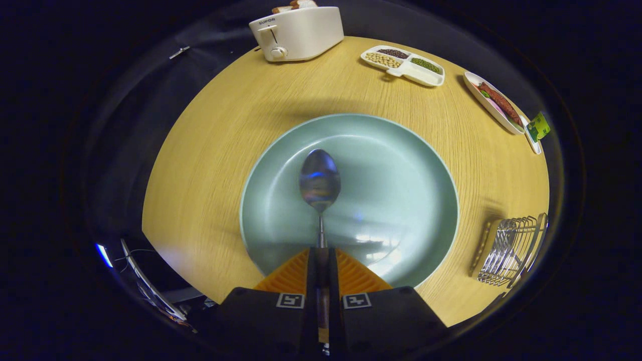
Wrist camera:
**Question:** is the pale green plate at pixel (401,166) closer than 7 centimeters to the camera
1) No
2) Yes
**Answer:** 1

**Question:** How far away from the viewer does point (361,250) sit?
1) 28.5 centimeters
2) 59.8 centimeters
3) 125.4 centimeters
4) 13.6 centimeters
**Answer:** 4

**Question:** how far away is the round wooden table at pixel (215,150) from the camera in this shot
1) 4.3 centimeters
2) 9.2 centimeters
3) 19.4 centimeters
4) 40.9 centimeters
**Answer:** 3

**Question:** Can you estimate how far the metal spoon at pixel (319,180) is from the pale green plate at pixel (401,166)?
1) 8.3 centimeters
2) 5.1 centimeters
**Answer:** 1

